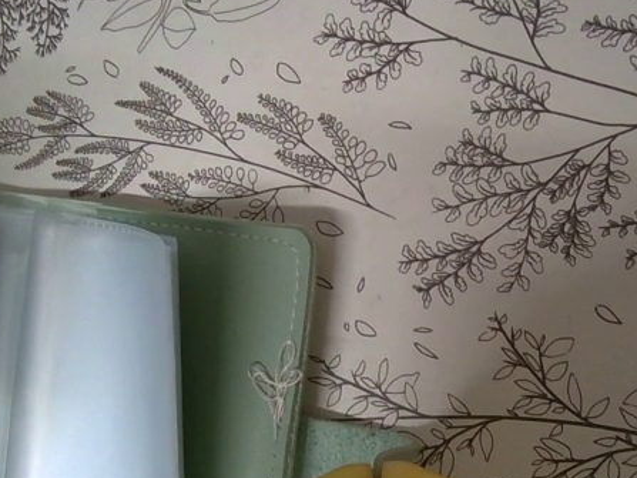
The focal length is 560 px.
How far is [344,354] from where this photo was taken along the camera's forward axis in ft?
0.40

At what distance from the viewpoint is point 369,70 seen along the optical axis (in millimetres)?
125

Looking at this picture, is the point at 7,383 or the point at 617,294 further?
the point at 7,383

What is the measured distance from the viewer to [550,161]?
11.1 centimetres

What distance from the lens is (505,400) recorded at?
0.11 metres

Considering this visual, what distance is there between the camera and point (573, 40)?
11.1 centimetres

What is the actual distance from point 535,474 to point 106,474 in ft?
0.31

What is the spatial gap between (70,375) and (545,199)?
0.369 ft

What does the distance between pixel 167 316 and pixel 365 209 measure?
4.9 centimetres

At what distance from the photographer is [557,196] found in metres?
0.11

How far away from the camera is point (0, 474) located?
143 mm

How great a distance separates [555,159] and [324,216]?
5.0 centimetres

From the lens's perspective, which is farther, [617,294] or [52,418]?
[52,418]

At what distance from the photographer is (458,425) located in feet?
0.37

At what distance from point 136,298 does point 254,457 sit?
0.04 metres

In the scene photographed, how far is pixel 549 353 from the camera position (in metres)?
0.11

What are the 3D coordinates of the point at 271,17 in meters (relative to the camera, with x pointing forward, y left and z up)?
(0.133, 0.011, 0.051)

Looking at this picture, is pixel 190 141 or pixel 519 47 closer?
pixel 519 47

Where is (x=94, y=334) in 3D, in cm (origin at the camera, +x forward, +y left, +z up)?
(12.8, 5.0, -2.2)

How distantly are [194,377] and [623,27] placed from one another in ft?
0.39

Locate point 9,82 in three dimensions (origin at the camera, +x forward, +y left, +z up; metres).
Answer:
(0.157, 0.081, 0.041)
